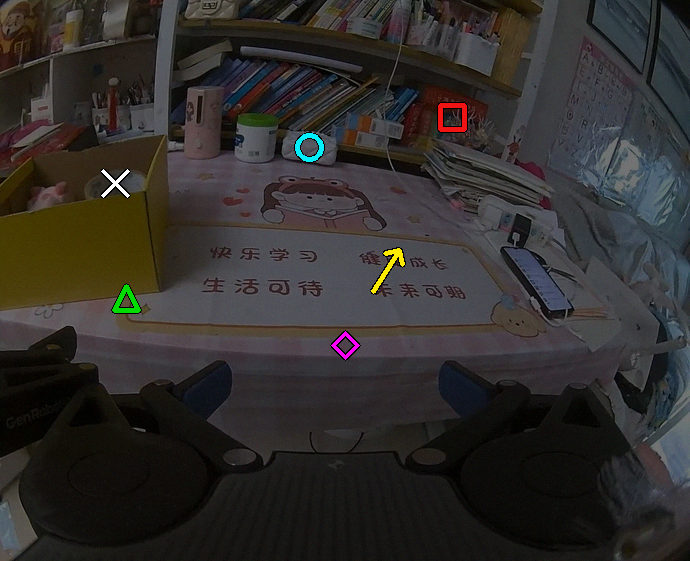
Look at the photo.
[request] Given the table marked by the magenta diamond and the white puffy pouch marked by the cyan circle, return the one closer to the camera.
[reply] table
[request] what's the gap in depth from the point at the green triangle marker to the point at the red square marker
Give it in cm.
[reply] 46.5
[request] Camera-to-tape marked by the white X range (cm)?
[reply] 31.4
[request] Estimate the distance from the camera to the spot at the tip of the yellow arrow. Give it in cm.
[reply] 46.9
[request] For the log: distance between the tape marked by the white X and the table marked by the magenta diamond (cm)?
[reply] 33.2
